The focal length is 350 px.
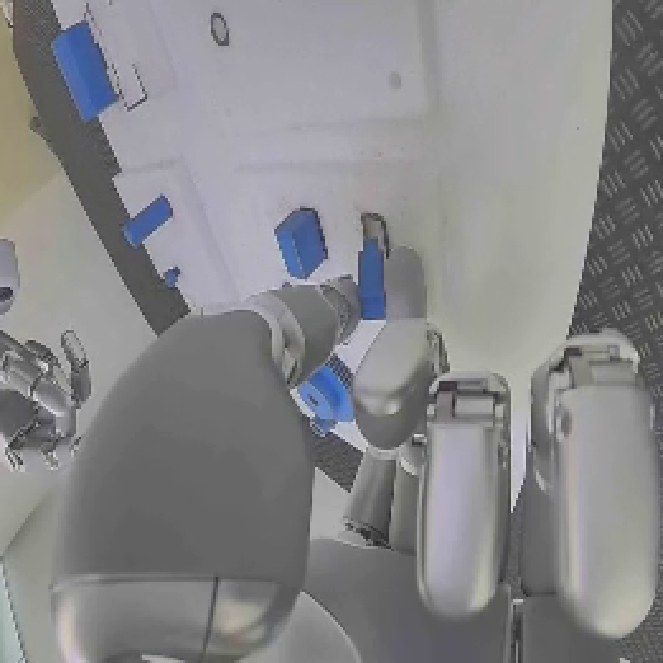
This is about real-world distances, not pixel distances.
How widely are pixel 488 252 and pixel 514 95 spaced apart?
4.4 cm

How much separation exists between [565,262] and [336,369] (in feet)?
0.492

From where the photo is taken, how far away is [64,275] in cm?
120.0

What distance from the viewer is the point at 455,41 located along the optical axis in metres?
0.079

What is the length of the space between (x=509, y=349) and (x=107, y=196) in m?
0.492

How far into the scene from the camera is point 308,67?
0.107m

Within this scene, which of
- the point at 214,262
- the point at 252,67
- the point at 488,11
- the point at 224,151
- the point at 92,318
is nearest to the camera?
the point at 488,11

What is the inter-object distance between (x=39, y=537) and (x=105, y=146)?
1.578 m

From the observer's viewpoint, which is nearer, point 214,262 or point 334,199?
point 334,199

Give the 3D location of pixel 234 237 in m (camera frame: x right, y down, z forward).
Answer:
(-0.064, -0.050, 0.219)

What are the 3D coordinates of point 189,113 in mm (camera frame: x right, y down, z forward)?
(-80, -100, 172)

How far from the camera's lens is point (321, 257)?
157 mm

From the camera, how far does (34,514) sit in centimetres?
115.2

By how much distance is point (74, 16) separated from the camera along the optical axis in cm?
19.4

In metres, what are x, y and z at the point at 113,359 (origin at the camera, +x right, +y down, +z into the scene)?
(-1.033, 0.098, 1.434)

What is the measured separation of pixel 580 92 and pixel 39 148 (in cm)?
271.8

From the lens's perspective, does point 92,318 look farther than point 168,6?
Yes

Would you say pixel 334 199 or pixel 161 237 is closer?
pixel 334 199

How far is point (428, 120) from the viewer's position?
9.6 centimetres

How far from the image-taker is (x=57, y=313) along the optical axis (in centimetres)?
119.4

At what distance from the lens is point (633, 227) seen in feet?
0.259

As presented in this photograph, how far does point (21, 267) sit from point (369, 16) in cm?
159.7

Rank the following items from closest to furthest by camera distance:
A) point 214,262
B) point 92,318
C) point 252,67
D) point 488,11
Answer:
point 488,11 → point 252,67 → point 214,262 → point 92,318
